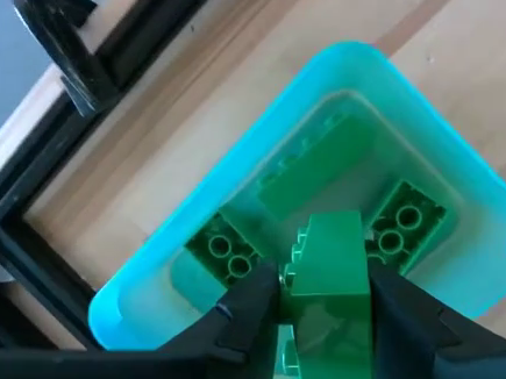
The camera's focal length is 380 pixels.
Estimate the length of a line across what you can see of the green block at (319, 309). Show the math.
Real size: about 2.0 cm
Endpoints: (284, 312), (370, 306)
Size in the image = sqrt((370 - 284)^2 + (312 - 306)^2) = 86 px
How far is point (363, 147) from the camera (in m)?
0.195
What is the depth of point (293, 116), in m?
0.214
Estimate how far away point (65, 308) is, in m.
0.240
